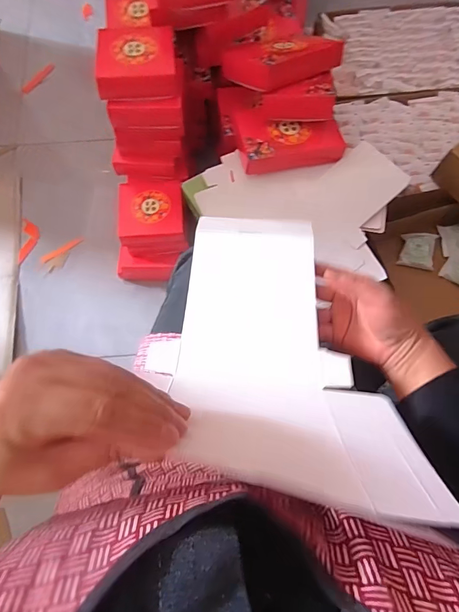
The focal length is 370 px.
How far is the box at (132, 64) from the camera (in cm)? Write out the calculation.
Edges: (95, 65), (176, 65)
True span ≈ 14.0 cm
Apparent span = 176 - 95 = 81 px
Depth = focal length · true span / apparent span = 370 · 14.0 / 81 = 64.0 cm
